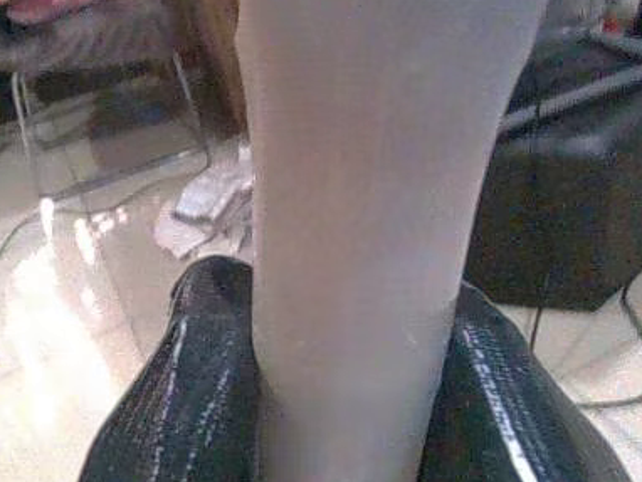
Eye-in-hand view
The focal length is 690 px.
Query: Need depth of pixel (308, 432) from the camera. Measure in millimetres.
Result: About 70 mm.
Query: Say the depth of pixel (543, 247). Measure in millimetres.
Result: About 996 mm from the camera.
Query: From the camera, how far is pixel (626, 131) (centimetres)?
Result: The camera is 90.3 cm from pixel (626, 131).
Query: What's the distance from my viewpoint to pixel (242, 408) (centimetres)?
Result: 6.1 cm.
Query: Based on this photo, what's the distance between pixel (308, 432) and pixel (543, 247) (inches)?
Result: It's about 38.5 in.
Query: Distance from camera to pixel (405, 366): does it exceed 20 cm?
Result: nope
